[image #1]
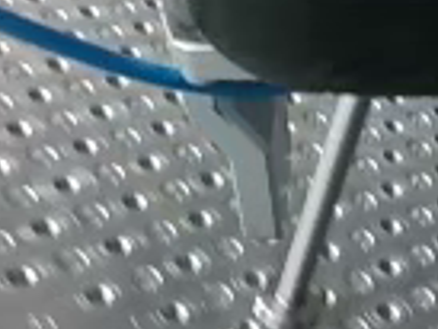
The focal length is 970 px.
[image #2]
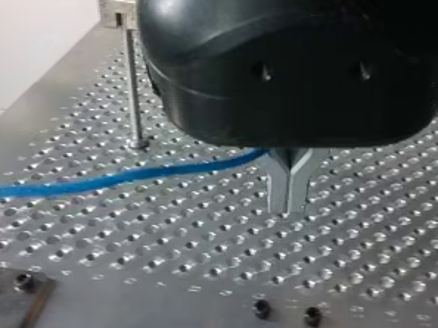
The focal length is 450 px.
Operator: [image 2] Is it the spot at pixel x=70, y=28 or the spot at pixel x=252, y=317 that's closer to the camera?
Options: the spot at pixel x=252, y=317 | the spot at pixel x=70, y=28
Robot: the spot at pixel x=252, y=317
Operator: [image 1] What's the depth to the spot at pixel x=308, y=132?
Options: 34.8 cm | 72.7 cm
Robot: 34.8 cm
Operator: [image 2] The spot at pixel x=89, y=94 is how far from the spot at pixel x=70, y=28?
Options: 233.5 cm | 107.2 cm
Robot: 107.2 cm
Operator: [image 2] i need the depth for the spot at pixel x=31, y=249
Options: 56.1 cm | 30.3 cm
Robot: 30.3 cm
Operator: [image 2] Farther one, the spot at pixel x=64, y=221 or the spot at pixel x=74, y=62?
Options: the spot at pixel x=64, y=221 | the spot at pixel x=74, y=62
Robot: the spot at pixel x=74, y=62
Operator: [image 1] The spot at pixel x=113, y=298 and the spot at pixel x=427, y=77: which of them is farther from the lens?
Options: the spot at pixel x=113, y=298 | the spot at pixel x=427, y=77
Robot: the spot at pixel x=113, y=298
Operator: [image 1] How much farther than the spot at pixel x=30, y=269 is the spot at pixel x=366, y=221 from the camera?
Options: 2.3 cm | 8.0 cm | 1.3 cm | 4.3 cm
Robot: 4.3 cm
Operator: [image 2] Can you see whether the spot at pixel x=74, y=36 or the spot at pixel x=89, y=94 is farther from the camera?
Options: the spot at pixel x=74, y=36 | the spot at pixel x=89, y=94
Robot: the spot at pixel x=74, y=36
